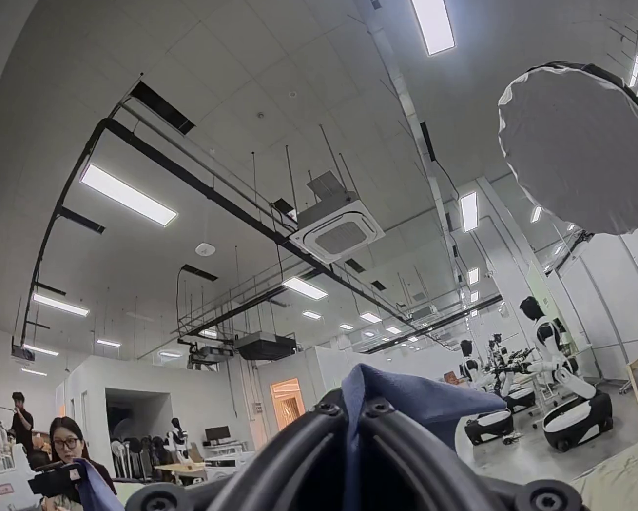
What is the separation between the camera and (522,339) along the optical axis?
482.8cm

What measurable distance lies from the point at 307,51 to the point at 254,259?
5.26m

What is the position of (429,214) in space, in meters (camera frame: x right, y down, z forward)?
(2.981, -1.155, 7.130)

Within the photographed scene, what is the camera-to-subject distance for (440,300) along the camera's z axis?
29.840 feet

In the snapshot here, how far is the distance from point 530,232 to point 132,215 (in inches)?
452.34

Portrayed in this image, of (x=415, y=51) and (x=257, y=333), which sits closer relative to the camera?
(x=415, y=51)

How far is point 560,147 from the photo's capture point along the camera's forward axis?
31.68 inches

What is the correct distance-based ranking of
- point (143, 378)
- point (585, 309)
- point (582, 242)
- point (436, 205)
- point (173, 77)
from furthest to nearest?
point (582, 242) > point (143, 378) > point (436, 205) > point (173, 77) > point (585, 309)

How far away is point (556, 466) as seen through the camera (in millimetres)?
1225

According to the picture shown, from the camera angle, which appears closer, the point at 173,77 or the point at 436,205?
the point at 173,77

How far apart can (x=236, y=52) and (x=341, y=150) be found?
2.64 m

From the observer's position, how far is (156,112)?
11.626 ft

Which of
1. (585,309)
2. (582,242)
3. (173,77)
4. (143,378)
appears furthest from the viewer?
(582,242)

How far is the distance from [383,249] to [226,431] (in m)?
7.23

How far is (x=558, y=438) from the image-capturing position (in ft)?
4.78

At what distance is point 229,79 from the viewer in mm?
3484

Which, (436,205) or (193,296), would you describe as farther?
(193,296)

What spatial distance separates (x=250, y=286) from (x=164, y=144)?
5.12 m

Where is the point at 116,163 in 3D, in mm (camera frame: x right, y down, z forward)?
(-3691, -1702, 4052)

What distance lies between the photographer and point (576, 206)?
0.91 meters

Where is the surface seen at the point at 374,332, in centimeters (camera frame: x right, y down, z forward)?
(190.5, 269.4, 931.1)

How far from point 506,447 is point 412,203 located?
5815 mm

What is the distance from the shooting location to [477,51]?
132.10 inches
